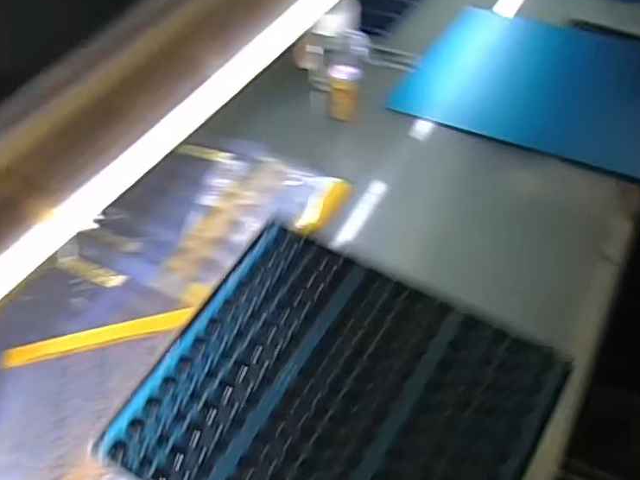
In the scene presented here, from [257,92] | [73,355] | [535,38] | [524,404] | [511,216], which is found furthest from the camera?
[535,38]

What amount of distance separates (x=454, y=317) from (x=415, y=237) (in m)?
0.528

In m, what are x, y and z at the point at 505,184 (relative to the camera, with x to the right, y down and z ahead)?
(0.340, -0.099, 1.088)

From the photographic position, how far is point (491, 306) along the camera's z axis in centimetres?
95.8

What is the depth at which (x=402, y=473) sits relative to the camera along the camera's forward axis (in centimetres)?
52.1

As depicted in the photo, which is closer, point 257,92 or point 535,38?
point 257,92

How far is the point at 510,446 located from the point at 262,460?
228 mm

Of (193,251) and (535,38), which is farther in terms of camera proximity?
(535,38)

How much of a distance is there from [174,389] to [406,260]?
60.7cm

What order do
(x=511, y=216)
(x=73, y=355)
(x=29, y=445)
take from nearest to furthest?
(x=29, y=445), (x=73, y=355), (x=511, y=216)

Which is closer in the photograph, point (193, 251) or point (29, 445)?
point (29, 445)

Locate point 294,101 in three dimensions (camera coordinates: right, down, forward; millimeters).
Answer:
(-48, -260, 1162)

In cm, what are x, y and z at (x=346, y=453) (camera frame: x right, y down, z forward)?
(2.5, 19.8, 53.3)

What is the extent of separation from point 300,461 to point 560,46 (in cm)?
109.3

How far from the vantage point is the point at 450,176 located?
1.168 m

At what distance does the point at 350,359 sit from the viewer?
1.914 ft

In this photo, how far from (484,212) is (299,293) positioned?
558mm

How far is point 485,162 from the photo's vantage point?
1.154 metres

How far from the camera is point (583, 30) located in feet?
4.181

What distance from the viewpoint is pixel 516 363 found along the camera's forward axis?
566 millimetres

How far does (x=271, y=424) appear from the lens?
553mm

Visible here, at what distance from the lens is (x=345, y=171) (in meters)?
1.233

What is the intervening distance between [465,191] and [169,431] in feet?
2.494
